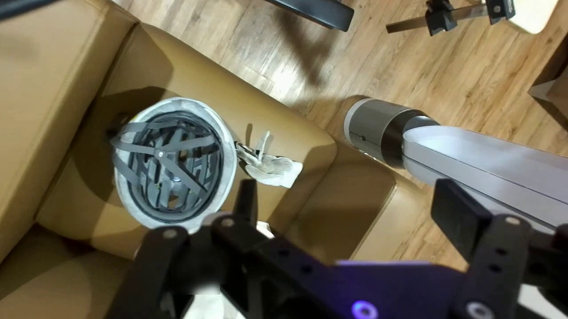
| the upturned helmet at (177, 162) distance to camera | 66 centimeters. |
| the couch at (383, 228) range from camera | 67 centimeters. |
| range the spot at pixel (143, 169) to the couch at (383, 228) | 50 centimeters. |
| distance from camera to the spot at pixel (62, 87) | 43 centimeters. |
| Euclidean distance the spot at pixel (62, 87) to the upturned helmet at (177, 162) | 27 centimeters. |
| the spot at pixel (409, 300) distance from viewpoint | 8 centimeters. |
